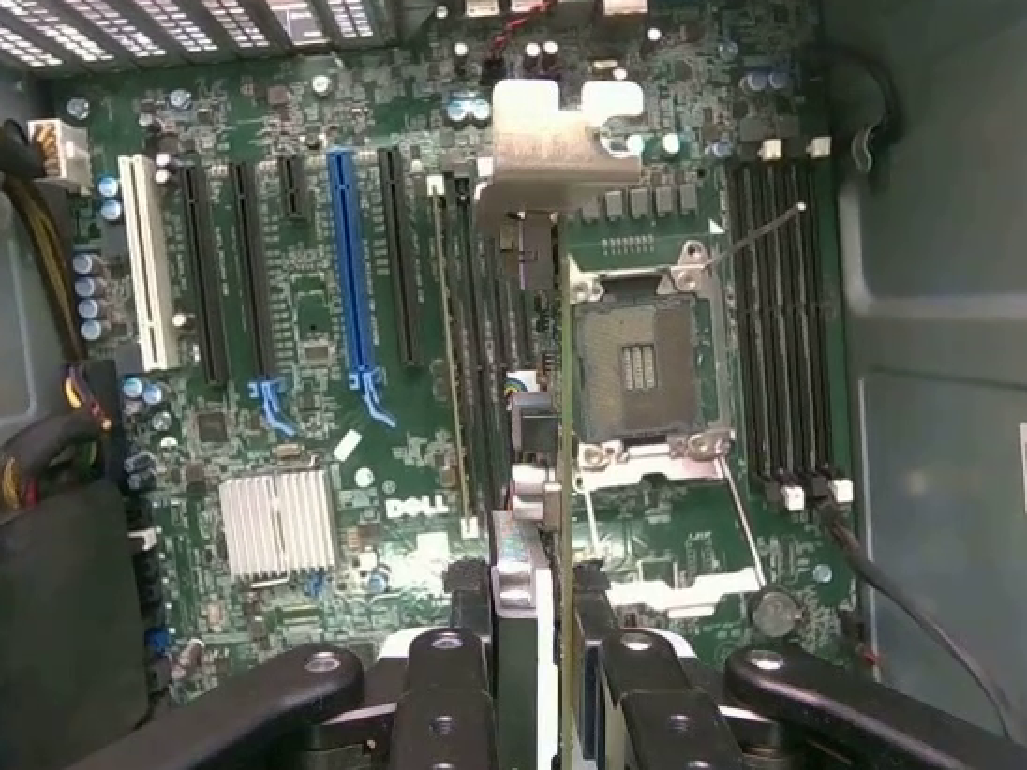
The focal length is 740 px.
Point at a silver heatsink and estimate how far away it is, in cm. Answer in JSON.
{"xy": [280, 529], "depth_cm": 30.7}
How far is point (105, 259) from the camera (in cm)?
30.4
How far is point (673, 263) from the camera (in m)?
0.31
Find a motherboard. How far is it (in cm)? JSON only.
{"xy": [345, 360], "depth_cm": 31.1}
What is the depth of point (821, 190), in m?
0.31
